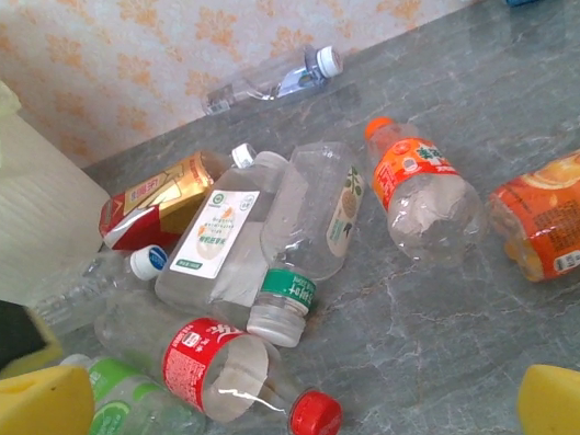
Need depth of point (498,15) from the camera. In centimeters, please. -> 42.8 centimeters
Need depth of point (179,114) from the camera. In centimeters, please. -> 64.7 centimeters
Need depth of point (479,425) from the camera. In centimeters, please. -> 23.6 centimeters
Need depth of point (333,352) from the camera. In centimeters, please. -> 30.9 centimeters
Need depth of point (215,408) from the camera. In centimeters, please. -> 27.9 centimeters
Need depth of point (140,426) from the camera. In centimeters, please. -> 29.2 centimeters
